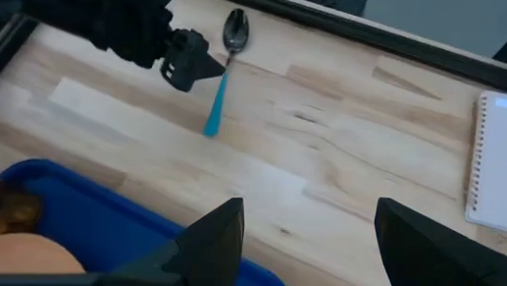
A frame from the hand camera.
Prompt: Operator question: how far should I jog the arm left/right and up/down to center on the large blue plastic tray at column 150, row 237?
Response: left 0.182 m, then down 0.187 m

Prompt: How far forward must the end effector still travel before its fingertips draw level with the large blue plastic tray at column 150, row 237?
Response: about 0.255 m

